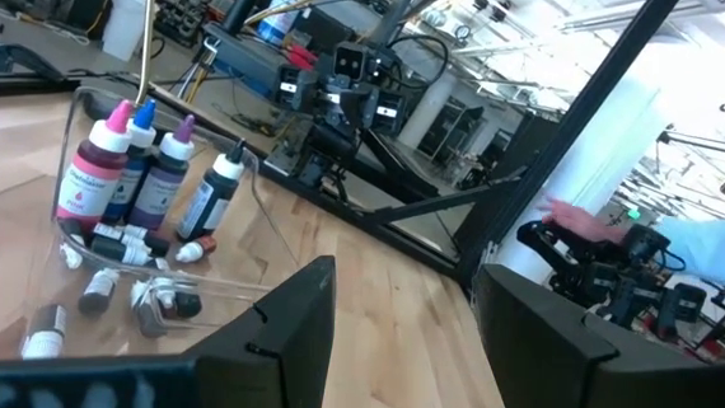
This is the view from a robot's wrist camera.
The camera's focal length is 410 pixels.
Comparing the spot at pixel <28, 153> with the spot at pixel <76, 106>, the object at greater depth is the spot at pixel <76, 106>.
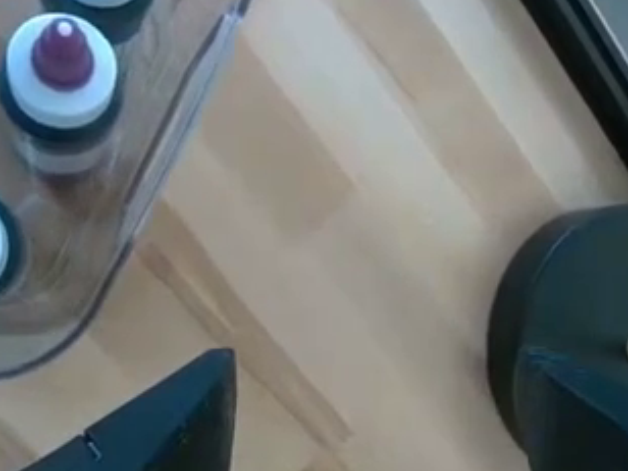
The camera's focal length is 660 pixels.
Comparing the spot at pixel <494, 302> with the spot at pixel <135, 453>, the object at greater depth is the spot at pixel <494, 302>.
